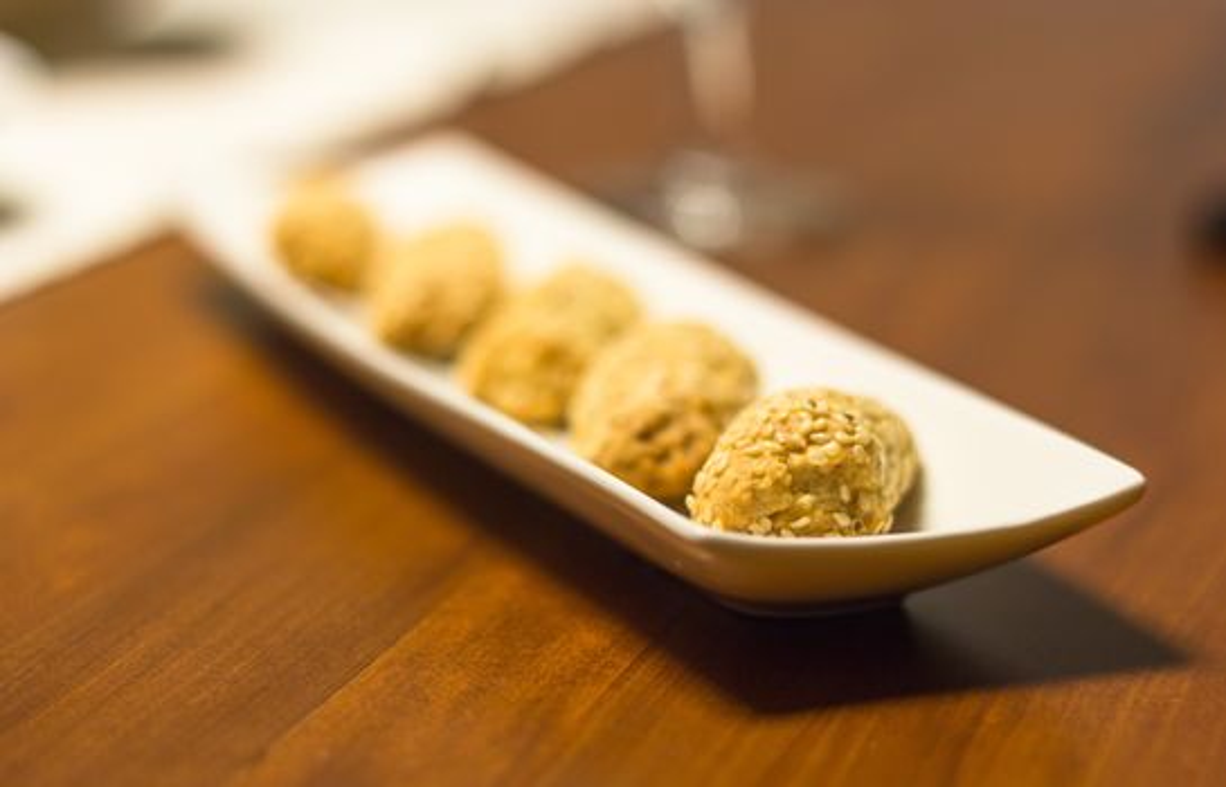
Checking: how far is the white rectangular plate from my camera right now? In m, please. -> 0.528
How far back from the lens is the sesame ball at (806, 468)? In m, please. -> 0.436
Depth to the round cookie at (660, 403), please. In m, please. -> 0.469
